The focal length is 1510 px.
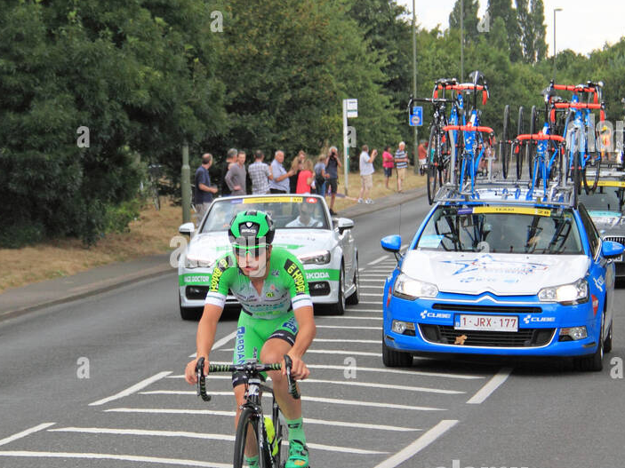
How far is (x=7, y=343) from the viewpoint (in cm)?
1842

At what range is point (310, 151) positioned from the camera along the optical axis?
48.5m

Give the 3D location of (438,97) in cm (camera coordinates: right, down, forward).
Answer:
(186, -202, 2265)

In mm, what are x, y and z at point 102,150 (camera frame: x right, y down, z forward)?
(-4396, -1756, 31602)

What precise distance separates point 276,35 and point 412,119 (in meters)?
23.9

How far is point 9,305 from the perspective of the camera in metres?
22.3

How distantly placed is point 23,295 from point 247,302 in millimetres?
16631

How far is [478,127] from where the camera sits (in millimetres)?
22591

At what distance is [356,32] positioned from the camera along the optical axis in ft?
243

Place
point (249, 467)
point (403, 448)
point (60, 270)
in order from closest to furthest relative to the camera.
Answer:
point (249, 467), point (403, 448), point (60, 270)

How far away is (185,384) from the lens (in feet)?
46.0

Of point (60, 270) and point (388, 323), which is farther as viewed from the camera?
point (60, 270)

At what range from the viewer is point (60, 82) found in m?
29.3

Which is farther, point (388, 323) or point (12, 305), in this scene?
point (12, 305)

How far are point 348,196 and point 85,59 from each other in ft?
87.5

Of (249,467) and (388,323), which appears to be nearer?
(249,467)

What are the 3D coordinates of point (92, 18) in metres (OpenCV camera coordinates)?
(-4.42, -4.33, 30.28)

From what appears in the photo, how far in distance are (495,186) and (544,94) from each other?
4579mm

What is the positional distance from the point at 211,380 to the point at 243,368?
744 centimetres

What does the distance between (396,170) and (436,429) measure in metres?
51.0

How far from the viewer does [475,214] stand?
52.9 ft

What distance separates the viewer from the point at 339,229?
20.0m

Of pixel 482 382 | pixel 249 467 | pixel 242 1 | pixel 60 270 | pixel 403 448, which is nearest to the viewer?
pixel 249 467
